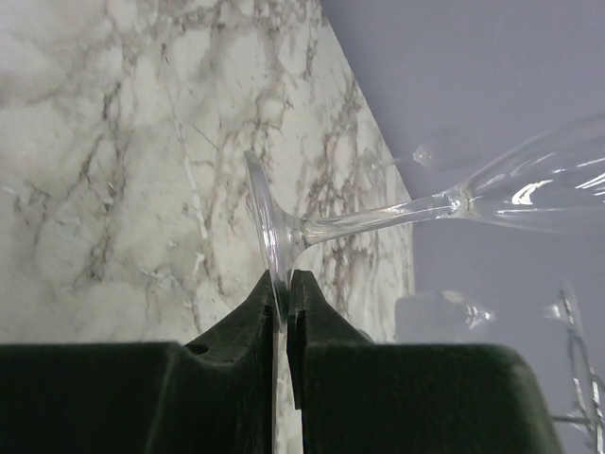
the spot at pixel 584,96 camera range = 66.0 cm
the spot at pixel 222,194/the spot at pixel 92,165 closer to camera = the spot at pixel 92,165
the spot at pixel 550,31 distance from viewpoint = 58.4 cm
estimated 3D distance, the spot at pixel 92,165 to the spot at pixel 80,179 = 1.1 cm
